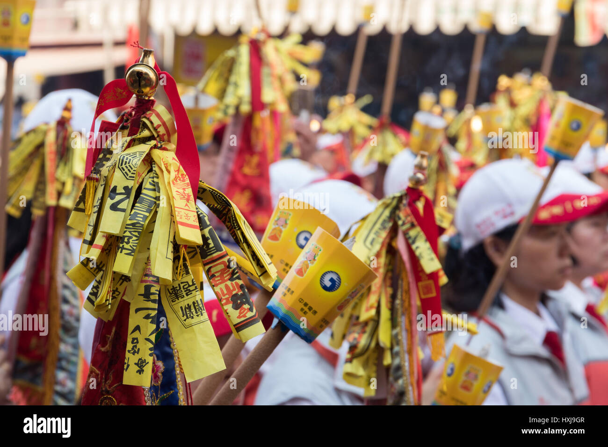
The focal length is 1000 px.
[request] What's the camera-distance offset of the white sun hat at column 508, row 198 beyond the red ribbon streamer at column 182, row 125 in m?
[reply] 0.80 m
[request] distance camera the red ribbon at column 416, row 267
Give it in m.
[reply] 1.49 m
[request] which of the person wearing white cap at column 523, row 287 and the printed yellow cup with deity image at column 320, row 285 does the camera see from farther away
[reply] the person wearing white cap
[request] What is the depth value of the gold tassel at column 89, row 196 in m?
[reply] 1.17 m
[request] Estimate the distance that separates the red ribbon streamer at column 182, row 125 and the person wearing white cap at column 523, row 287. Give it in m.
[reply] 1.06 m
